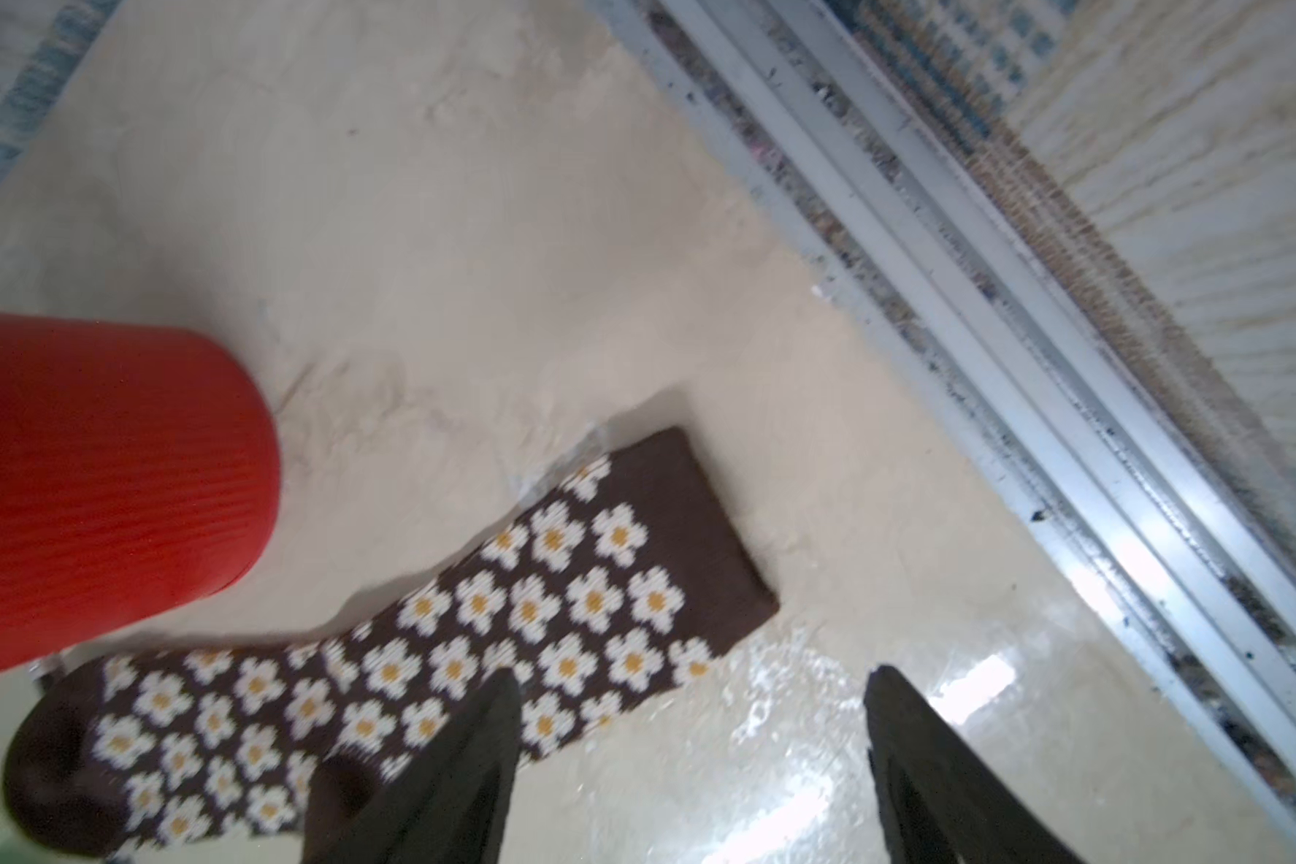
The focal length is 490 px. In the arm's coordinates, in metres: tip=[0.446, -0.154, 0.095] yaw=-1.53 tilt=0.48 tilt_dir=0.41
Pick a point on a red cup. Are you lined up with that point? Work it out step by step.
Red cup: pixel (139, 437)
Going straight down, the gripper lands at: (735, 581)
Offset right in the image ≈ -0.186 m
Offset up in the image ≈ 0.045 m
Image right, in the arm's axes = (cos(yaw), sin(yaw)) = (cos(-1.53), sin(-1.53)) = (0.041, -0.999)
Image up, in the arm's axes = (-sin(yaw), cos(yaw)) = (0.999, 0.041)
Move = offset right × image right + offset up × image up = -0.186 × (0.041, -0.999) + 0.045 × (0.999, 0.041) = (0.037, 0.188) m
Goal = tip + move = (0.446, -0.154) + (0.037, 0.188) = (0.483, 0.034) m
Length of the move = √(0.037² + 0.188²) = 0.192 m
Lined up (within 0.02 m)? 0.192 ≥ 0.02, so no
